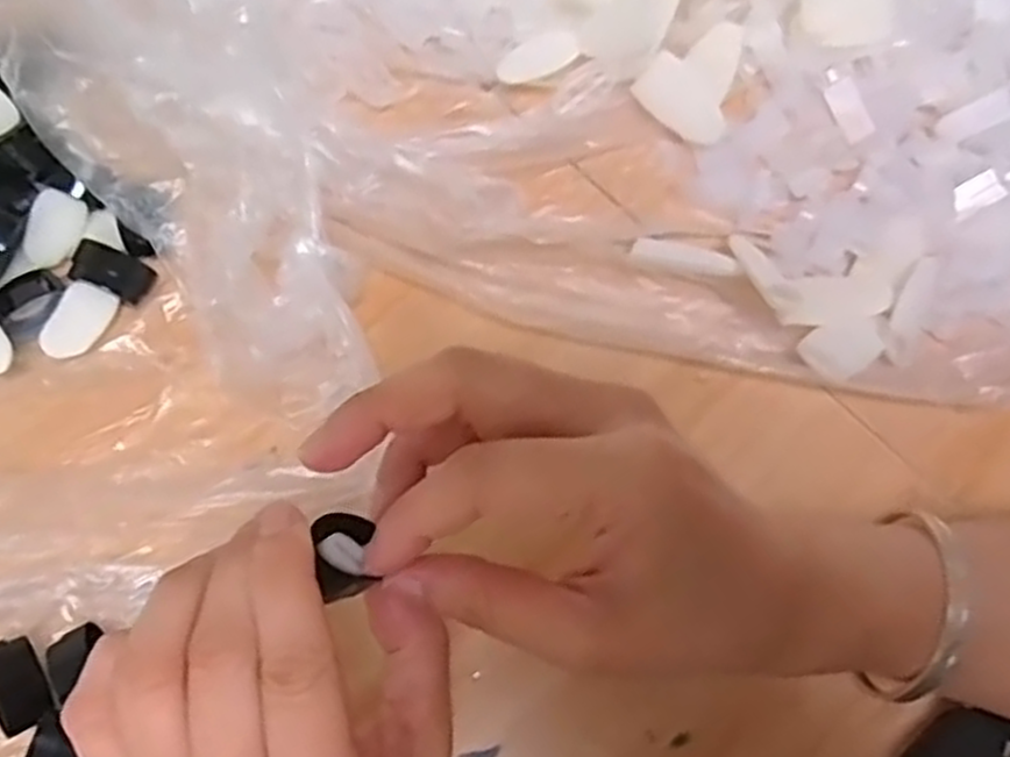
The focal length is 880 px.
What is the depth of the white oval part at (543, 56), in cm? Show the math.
Edge pixels: (497, 77), (576, 37)
True size ≈ 4.0 cm
Apparent size = √((576 − 497)² + (77 − 37)²) = 89 px
Depth = focal length × true size / apparent size = 880 × 4.0 / 89 = 39.6 cm
